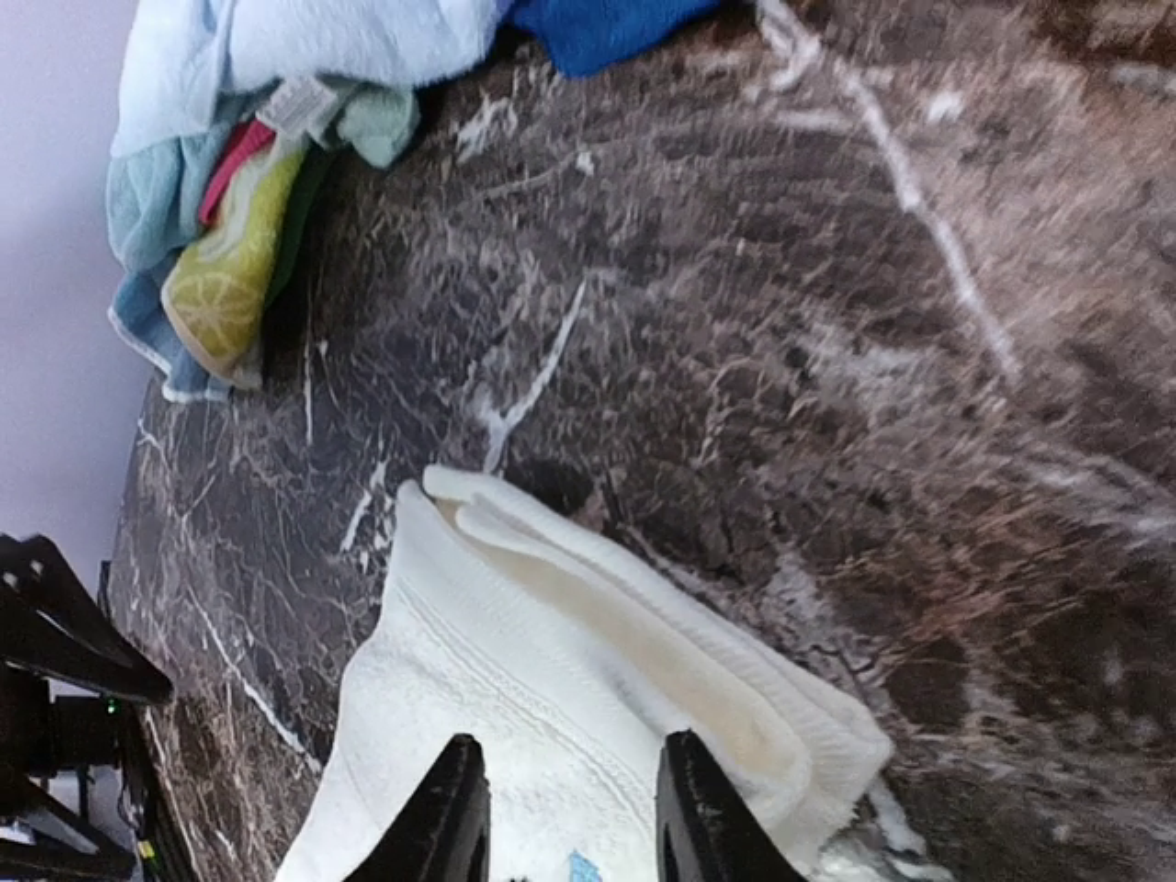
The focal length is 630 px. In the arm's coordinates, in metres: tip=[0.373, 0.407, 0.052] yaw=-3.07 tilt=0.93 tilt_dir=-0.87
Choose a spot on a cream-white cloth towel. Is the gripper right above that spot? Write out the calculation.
Cream-white cloth towel: at (528, 638)
Going straight down, the gripper lands at: (655, 735)
Error right in the image: about -0.032 m
Error up in the image: about 0.018 m
Image right, in the arm's axes = (cos(yaw), sin(yaw)) = (cos(-3.07), sin(-3.07)) = (-0.997, -0.072)
Image up, in the arm's axes = (-sin(yaw), cos(yaw)) = (0.072, -0.997)
Move = error right * image right + error up * image up = -0.032 * (-0.997, -0.072) + 0.018 * (0.072, -0.997) = (0.033, -0.016) m
Goal = tip + move = (0.373, 0.407) + (0.033, -0.016) = (0.406, 0.391) m
Distance to move = sqrt(0.033^2 + (-0.016)^2) = 0.037 m
Lined up (within 0.02 m)? 0.037 >= 0.02, so no
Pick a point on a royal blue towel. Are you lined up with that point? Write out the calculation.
Royal blue towel: at (585, 35)
Going straight down, the gripper lands at: (655, 735)
Error right in the image: about -0.008 m
Error up in the image: about 0.181 m
Image right, in the arm's axes = (cos(yaw), sin(yaw)) = (cos(-3.07), sin(-3.07)) = (-0.997, -0.072)
Image up, in the arm's axes = (-sin(yaw), cos(yaw)) = (0.072, -0.997)
Move = error right * image right + error up * image up = -0.008 * (-0.997, -0.072) + 0.181 * (0.072, -0.997) = (0.021, -0.180) m
Goal = tip + move = (0.373, 0.407) + (0.021, -0.180) = (0.394, 0.227) m
Distance to move = sqrt(0.021^2 + (-0.180)^2) = 0.181 m
Lined up (within 0.02 m)? 0.181 >= 0.02, so no
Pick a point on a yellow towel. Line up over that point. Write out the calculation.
Yellow towel: at (217, 283)
Going straight down, the gripper lands at: (655, 735)
Error right in the image: about -0.195 m
Error up in the image: about 0.157 m
Image right, in the arm's axes = (cos(yaw), sin(yaw)) = (cos(-3.07), sin(-3.07)) = (-0.997, -0.072)
Image up, in the arm's axes = (-sin(yaw), cos(yaw)) = (0.072, -0.997)
Move = error right * image right + error up * image up = -0.195 * (-0.997, -0.072) + 0.157 * (0.072, -0.997) = (0.206, -0.142) m
Goal = tip + move = (0.373, 0.407) + (0.206, -0.142) = (0.579, 0.265) m
Distance to move = sqrt(0.206^2 + (-0.142)^2) = 0.250 m
Lined up already (within 0.02 m)? 0.250 >= 0.02, so no
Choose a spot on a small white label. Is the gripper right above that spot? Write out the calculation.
Small white label: at (304, 105)
Going straight down, the gripper lands at: (655, 735)
Error right in the image: about -0.111 m
Error up in the image: about 0.197 m
Image right, in the arm's axes = (cos(yaw), sin(yaw)) = (cos(-3.07), sin(-3.07)) = (-0.997, -0.072)
Image up, in the arm's axes = (-sin(yaw), cos(yaw)) = (0.072, -0.997)
Move = error right * image right + error up * image up = -0.111 * (-0.997, -0.072) + 0.197 * (0.072, -0.997) = (0.125, -0.188) m
Goal = tip + move = (0.373, 0.407) + (0.125, -0.188) = (0.498, 0.219) m
Distance to move = sqrt(0.125^2 + (-0.188)^2) = 0.226 m
Lined up (within 0.02 m)? 0.226 >= 0.02, so no
